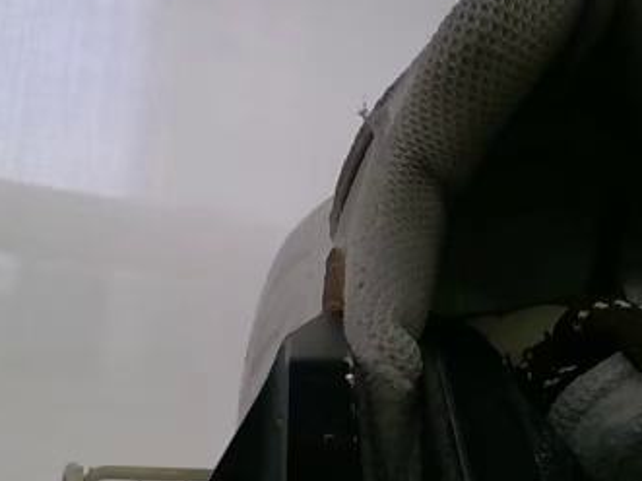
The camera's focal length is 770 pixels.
Range to the point at (x=338, y=262)? (in centimeters) -> 8.9
Which one is more distant from the lens: the point at (x=561, y=472) or the point at (x=586, y=249)? -> point at (x=586, y=249)
Which has more distance from the camera: the point at (x=8, y=2) or the point at (x=573, y=90)? -> point at (x=8, y=2)
Estimate the distance that separates the point at (x=8, y=2) and the point at (x=338, y=262). (in centimeters) -> 66.2
Find the real distance, not the image one, between the point at (x=586, y=249) and the point at (x=561, y=472). (in centimeters) -> 4.2
Using depth, how far is the point at (x=530, y=64) from the point at (x=353, y=224)? (in centimeters) -> 2.4
The point at (x=353, y=224) is how far from the camera? (in centimeters) -> 8.3
Does the point at (x=530, y=64) fall at a range of less than 20 cm from the camera? -> Yes
